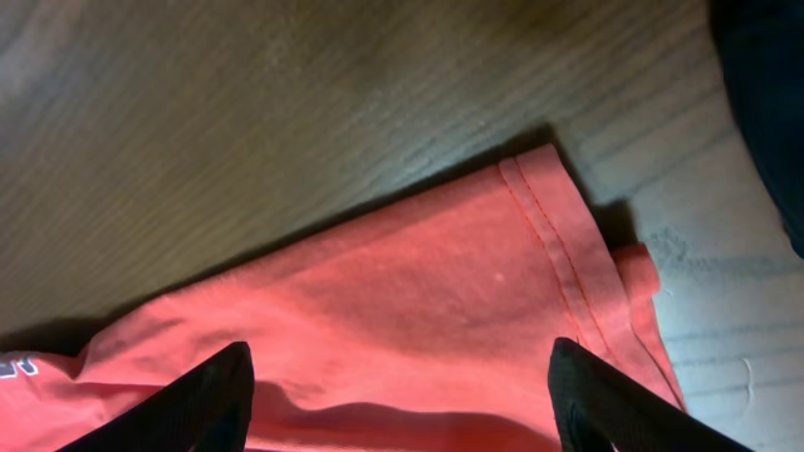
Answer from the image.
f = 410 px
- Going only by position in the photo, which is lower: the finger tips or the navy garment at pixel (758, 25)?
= the finger tips
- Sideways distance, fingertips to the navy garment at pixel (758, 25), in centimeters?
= right by 9.3
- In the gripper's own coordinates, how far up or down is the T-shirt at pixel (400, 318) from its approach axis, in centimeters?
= down by 3.8
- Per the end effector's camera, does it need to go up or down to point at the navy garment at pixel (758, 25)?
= up
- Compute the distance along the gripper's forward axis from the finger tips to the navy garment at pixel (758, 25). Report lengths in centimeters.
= 4.5
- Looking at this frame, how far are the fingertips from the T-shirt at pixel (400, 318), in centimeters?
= 7.9
